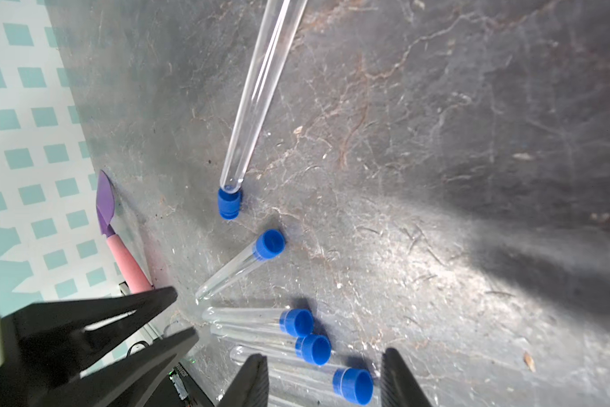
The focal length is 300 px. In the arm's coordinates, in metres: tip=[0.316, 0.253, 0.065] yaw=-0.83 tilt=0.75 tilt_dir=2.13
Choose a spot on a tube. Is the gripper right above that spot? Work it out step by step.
Tube: at (269, 244)
Where the gripper would land: (405, 298)
Offset right in the image: about -0.082 m
Offset up in the image: about 0.002 m
Image right, in the arm's axes = (cos(yaw), sin(yaw)) = (cos(-0.83), sin(-0.83)) = (0.675, -0.738)
Image up, in the arm's axes = (-sin(yaw), cos(yaw)) = (0.738, 0.675)
Move = offset right * image right + offset up * image up = -0.082 * (0.675, -0.738) + 0.002 * (0.738, 0.675) = (-0.054, 0.062) m
Target = tip + move = (0.316, 0.253) + (-0.054, 0.062) = (0.262, 0.315) m
Length of the move = sqrt((-0.054)^2 + 0.062^2) = 0.082 m
Lined up (within 0.02 m)? 0.082 >= 0.02, so no
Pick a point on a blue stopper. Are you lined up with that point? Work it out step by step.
Blue stopper: at (352, 381)
Where the gripper would land: (405, 298)
Offset right in the image: about -0.020 m
Offset up in the image: about -0.053 m
Image right, in the arm's axes = (cos(yaw), sin(yaw)) = (cos(-0.83), sin(-0.83)) = (0.675, -0.738)
Image up, in the arm's axes = (-sin(yaw), cos(yaw)) = (0.738, 0.675)
Move = offset right * image right + offset up * image up = -0.020 * (0.675, -0.738) + (-0.053) * (0.738, 0.675) = (-0.053, -0.021) m
Target = tip + move = (0.316, 0.253) + (-0.053, -0.021) = (0.263, 0.232) m
Length of the move = sqrt((-0.053)^2 + (-0.021)^2) = 0.057 m
Lined up (within 0.02 m)? 0.057 >= 0.02, so no
